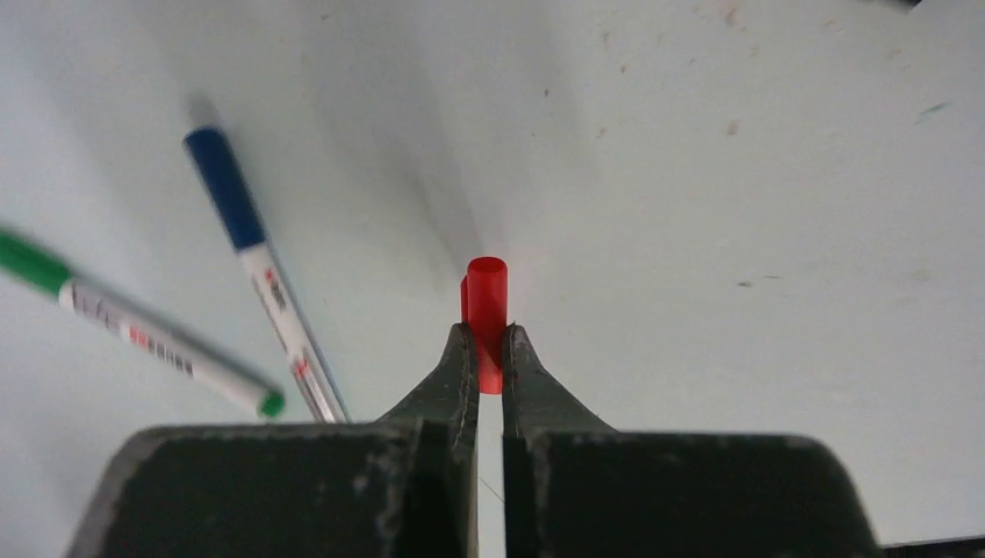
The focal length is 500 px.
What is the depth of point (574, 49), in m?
0.138
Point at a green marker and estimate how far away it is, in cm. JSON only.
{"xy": [139, 337], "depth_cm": 19.8}
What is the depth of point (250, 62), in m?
0.157
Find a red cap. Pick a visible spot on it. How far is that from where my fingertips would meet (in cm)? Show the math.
Where the fingertips would meet: pixel (494, 338), depth ≈ 14.9 cm
Red cap: pixel (486, 297), depth ≈ 13.1 cm
Ahead = object depth - fingertip depth = 13.1 - 14.9 = -1.8 cm
Right of the fingertips ≈ -0.2 cm
Down from the fingertips ≈ -1.3 cm
Straight-line distance = √(ahead² + right² + down²) = √((-1.8)² + (-0.2)² + (-1.3)²) = 2.2 cm
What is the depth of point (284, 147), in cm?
16.5
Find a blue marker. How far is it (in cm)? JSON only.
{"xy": [261, 273], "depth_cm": 17.4}
